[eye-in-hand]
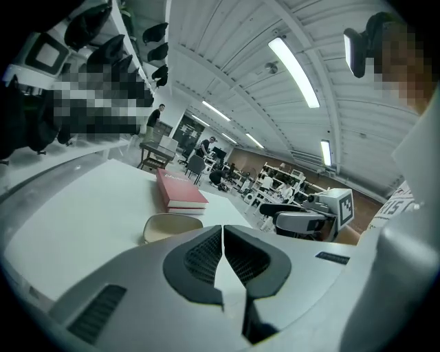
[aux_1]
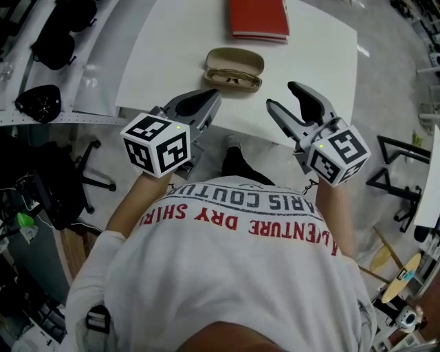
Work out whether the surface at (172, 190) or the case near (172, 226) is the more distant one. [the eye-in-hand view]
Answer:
The surface at (172, 190).
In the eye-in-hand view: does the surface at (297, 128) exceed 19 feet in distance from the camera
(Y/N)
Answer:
N.
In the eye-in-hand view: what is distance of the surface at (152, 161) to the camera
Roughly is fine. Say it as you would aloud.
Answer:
Six feet.
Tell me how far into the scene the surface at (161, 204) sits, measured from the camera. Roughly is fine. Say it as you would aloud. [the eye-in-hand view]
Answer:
One foot.
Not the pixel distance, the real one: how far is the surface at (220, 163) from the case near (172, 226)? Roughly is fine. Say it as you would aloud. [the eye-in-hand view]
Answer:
Fourteen feet.
